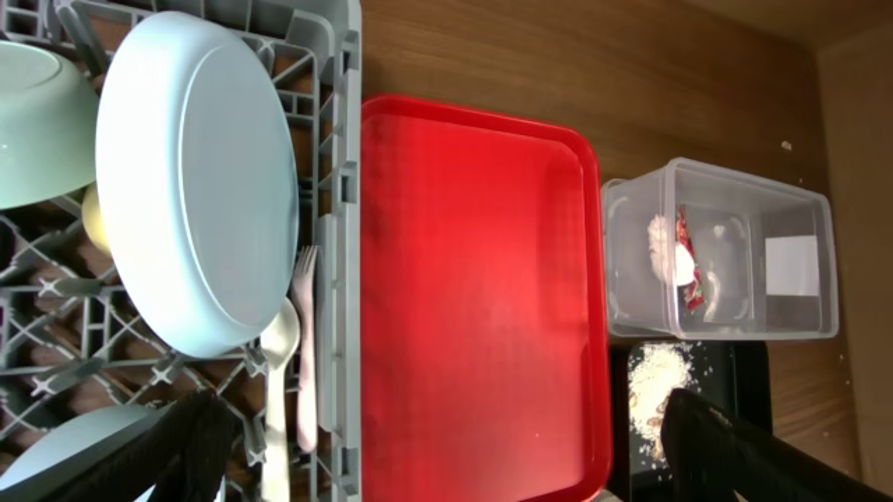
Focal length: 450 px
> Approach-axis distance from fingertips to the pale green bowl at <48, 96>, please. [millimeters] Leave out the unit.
162
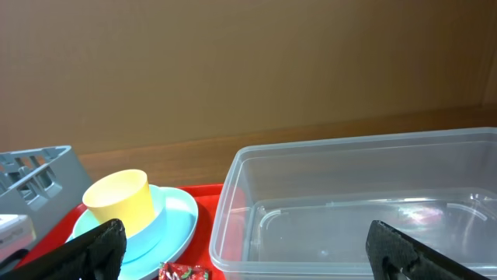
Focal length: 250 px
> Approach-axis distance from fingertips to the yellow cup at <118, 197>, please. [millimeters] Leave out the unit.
182
